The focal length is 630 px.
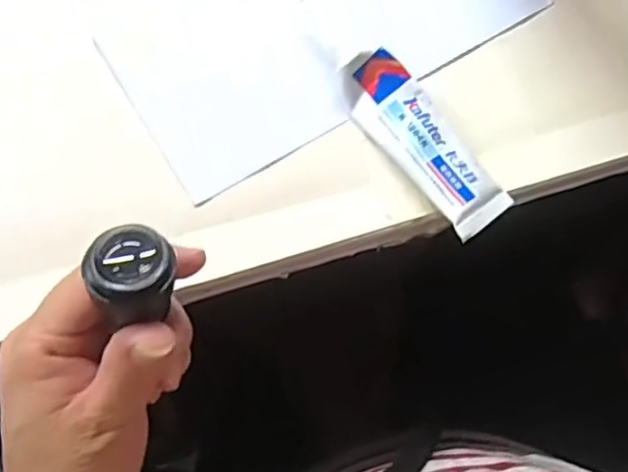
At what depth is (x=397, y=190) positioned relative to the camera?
0.32 m

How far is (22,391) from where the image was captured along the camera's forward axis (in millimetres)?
219

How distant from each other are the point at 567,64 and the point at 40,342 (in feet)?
1.05

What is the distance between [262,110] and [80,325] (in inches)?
6.03

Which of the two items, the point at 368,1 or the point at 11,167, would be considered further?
the point at 368,1

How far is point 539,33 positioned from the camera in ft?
1.20

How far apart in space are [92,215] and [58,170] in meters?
0.03

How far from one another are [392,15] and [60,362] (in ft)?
0.82

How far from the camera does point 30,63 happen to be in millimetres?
327

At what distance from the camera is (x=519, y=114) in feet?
1.24

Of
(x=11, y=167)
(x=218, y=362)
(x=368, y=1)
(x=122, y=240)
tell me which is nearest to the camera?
(x=122, y=240)

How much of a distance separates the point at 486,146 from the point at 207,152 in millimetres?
173

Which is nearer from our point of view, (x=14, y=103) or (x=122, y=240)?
(x=122, y=240)

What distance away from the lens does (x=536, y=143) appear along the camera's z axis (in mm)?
382

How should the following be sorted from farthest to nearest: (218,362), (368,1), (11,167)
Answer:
1. (218,362)
2. (368,1)
3. (11,167)

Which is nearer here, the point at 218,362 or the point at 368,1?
the point at 368,1

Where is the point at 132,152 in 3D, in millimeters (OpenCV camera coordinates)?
(-93, -43, 317)

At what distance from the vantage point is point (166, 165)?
315mm

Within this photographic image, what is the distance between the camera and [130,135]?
0.32m

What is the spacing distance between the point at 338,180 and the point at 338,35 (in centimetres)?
8.4

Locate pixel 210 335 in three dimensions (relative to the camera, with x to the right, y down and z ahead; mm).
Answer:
(-105, 98, 642)

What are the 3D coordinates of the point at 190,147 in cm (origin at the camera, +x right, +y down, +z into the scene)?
(-6.4, -4.6, 31.9)

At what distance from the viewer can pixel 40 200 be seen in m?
0.31
